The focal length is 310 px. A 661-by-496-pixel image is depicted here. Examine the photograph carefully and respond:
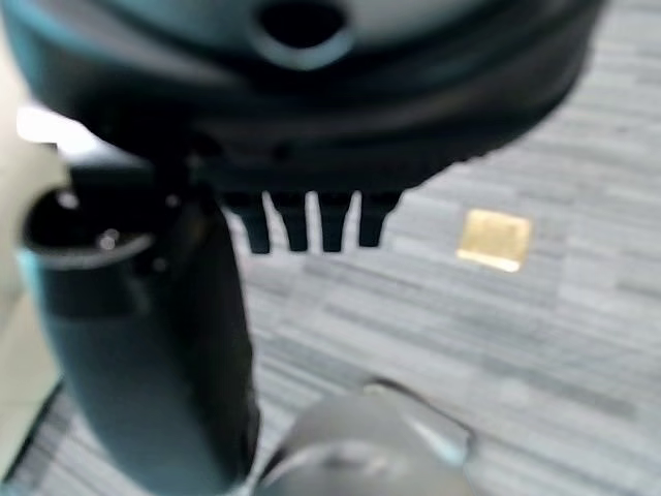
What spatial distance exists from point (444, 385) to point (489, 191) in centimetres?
42.4

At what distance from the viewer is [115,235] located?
72 mm

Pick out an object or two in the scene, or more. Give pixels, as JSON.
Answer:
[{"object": "brass floor plate", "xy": [495, 239]}]

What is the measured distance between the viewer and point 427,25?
4.8 centimetres

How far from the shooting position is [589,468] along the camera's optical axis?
510 mm

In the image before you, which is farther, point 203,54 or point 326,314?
point 326,314

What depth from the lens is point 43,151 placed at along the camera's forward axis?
53.6 cm

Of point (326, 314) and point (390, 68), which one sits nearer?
point (390, 68)

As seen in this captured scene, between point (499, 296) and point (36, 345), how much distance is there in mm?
957

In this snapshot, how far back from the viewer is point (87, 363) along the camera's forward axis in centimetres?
8.0

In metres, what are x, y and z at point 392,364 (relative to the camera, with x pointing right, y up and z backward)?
(0.126, -0.211, -0.623)

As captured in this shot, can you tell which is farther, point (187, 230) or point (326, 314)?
point (326, 314)

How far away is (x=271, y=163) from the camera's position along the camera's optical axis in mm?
69

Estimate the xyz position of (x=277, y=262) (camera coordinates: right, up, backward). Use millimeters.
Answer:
(-127, -10, -752)

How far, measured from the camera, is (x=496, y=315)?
0.616 m

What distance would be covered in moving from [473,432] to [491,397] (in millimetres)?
70

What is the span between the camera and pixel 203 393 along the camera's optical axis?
0.108 m

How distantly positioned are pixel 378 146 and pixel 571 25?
0.122 ft
